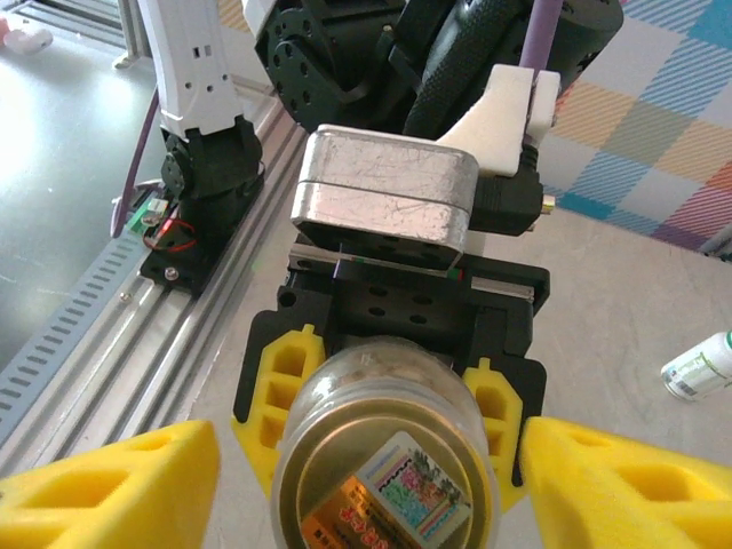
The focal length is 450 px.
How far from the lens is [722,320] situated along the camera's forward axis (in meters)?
0.621

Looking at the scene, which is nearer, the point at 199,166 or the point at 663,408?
the point at 199,166

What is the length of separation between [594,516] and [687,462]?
0.059 ft

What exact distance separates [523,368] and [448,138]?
0.255 feet

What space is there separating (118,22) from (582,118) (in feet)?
2.528

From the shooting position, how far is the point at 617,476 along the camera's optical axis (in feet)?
0.217

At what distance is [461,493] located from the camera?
0.252 ft

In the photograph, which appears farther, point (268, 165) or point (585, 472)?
point (268, 165)

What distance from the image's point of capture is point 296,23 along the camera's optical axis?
215mm

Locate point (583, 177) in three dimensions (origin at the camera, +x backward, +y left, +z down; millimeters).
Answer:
(-729, -364, -160)

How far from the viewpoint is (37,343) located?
0.409m

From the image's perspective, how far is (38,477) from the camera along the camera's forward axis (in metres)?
0.068

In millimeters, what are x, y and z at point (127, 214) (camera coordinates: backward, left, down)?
(-518, 270, -71)

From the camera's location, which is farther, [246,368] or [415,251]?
[246,368]

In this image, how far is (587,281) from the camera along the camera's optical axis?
611 millimetres

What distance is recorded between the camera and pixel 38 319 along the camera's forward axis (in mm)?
424

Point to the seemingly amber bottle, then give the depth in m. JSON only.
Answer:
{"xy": [390, 456], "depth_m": 0.077}

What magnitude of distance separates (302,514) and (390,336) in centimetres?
8.2
